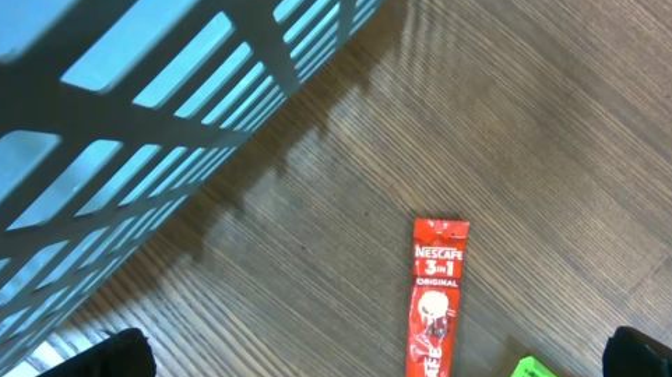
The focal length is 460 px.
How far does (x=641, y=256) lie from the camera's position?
0.915 feet

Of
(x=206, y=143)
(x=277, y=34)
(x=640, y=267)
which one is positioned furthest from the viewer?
(x=640, y=267)

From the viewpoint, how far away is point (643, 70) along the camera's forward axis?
27.9cm

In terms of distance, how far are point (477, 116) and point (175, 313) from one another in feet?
0.754

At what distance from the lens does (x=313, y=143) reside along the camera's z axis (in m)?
0.292

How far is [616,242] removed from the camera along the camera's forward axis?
0.280 metres

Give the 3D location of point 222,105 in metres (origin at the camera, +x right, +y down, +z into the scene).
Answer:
(-0.042, -0.031, 0.176)

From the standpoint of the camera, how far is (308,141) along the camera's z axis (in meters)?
0.292

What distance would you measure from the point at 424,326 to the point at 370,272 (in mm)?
47

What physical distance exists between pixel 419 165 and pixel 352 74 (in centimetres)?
7.2

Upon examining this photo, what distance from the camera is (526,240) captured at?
0.284m

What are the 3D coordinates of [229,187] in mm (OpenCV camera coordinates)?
(-66, 0, 295)

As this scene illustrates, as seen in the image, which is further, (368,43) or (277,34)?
(368,43)

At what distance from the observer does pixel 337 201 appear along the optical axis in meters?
0.291

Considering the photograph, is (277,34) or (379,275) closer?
(277,34)

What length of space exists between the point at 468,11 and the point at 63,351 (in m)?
0.337

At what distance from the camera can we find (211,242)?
0.969ft

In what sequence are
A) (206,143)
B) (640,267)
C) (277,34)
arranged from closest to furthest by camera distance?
1. (277,34)
2. (206,143)
3. (640,267)

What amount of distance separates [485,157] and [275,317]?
169 mm

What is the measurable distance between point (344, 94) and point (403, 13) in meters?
0.064

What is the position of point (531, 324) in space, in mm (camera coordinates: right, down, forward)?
(128, 89, 283)

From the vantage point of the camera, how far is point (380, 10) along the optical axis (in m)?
0.289
